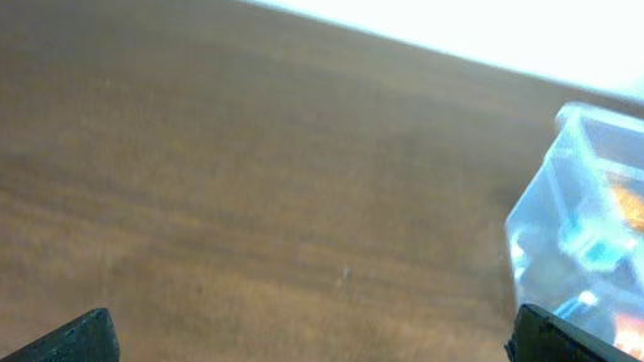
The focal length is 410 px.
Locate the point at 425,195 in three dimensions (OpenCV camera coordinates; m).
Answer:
(0.082, 0.012, 0.325)

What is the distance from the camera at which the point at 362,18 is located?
1.826ft

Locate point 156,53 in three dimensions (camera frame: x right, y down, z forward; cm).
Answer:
(-16.6, -12.8, 40.7)

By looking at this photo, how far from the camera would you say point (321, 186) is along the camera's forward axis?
30.8 centimetres

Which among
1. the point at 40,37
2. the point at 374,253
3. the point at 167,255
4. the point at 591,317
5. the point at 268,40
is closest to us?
the point at 591,317

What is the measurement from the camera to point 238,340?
20.9 centimetres

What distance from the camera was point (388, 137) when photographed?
376 millimetres

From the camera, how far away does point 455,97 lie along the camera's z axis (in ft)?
1.52

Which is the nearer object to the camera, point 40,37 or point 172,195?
point 172,195

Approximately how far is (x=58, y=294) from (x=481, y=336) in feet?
0.77

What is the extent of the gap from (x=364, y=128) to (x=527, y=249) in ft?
0.57

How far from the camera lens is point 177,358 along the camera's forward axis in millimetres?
196

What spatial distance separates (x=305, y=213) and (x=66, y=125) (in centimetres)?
19.2

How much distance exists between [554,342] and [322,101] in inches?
13.49

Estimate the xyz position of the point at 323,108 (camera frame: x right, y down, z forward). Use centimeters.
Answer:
(0.2, -6.9, 39.2)

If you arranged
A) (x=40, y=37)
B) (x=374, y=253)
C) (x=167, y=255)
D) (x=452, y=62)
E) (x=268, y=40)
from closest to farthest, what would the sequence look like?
1. (x=167, y=255)
2. (x=374, y=253)
3. (x=40, y=37)
4. (x=268, y=40)
5. (x=452, y=62)

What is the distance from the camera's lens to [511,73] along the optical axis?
0.55 meters

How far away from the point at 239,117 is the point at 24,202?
0.17 metres

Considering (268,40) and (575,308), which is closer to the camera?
(575,308)

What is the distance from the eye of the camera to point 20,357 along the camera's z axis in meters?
0.07

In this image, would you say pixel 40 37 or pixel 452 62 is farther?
pixel 452 62

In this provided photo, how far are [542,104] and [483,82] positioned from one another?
0.245ft

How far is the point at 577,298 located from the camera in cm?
20.2
